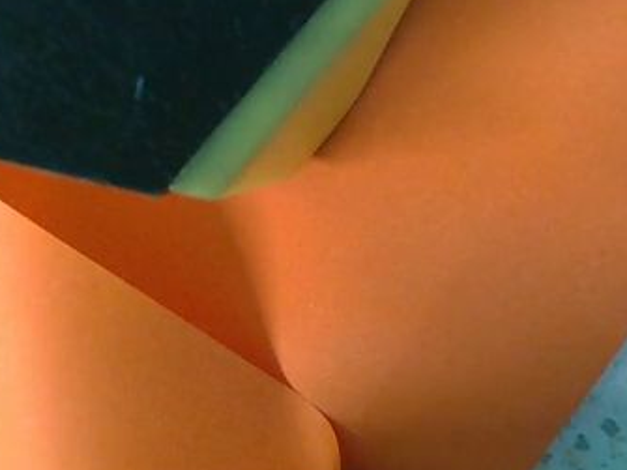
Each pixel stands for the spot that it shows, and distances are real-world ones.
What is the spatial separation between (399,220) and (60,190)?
4.6 cm

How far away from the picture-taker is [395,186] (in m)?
0.093

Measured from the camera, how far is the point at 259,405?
0.097 meters

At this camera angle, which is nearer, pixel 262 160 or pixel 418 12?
pixel 262 160

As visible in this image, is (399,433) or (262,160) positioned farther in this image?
(399,433)

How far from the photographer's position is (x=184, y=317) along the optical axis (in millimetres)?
99

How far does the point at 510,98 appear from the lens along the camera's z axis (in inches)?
3.54

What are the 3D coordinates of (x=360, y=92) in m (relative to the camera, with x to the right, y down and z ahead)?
(0.006, -0.018, 0.093)

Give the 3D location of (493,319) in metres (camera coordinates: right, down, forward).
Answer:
(0.023, 0.011, 0.091)

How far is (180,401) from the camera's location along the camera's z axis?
0.098m

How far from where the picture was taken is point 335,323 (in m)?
0.095

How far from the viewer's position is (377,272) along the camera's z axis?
94 mm

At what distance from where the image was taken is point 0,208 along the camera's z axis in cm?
10.3

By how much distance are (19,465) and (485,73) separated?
0.082 m

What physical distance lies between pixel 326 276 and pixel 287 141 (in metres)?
0.030

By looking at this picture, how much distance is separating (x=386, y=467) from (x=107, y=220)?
5.0 cm

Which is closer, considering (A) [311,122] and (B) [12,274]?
(A) [311,122]

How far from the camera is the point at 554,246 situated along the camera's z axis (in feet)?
0.293

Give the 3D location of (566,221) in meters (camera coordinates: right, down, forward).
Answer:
(0.031, -0.002, 0.089)
